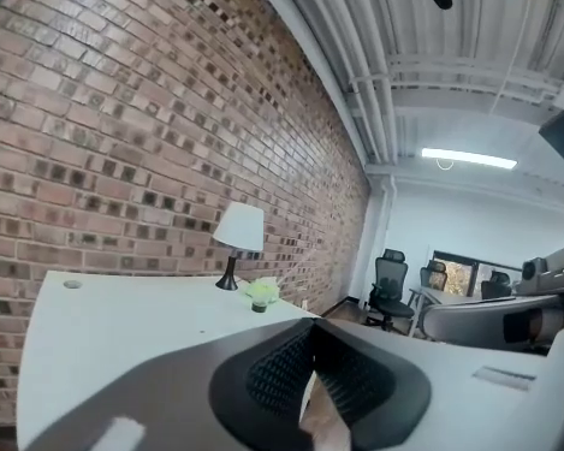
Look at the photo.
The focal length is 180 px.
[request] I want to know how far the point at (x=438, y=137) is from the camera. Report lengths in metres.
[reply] 1.976 metres
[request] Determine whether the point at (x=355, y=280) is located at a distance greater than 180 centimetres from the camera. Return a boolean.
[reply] true
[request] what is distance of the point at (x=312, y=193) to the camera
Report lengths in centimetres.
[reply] 151.8 centimetres
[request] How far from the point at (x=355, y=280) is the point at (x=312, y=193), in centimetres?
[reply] 243.7 centimetres
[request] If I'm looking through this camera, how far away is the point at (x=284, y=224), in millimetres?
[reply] 1279 millimetres
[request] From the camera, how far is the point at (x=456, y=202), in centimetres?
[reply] 238.3 centimetres
